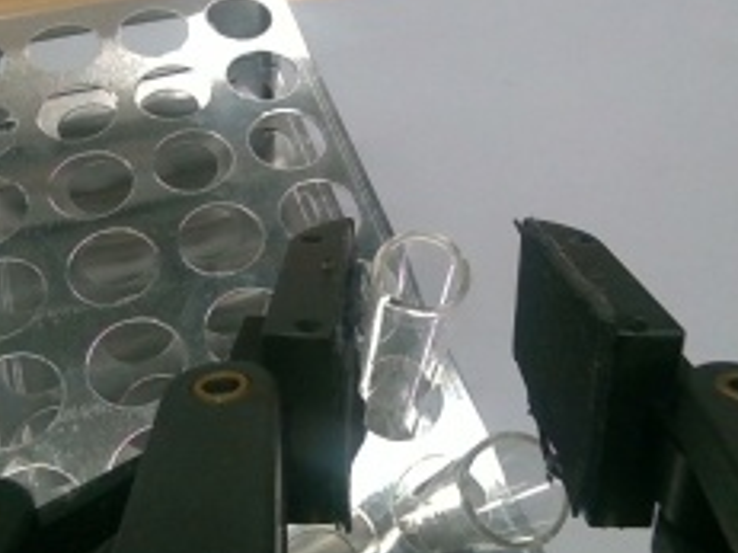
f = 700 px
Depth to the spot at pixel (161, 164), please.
About 16.4 cm.
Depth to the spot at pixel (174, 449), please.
About 6.5 cm.
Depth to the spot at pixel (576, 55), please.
About 30.5 cm.
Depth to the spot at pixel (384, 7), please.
About 31.0 cm.
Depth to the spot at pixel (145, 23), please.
About 18.8 cm.
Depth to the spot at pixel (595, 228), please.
About 25.9 cm.
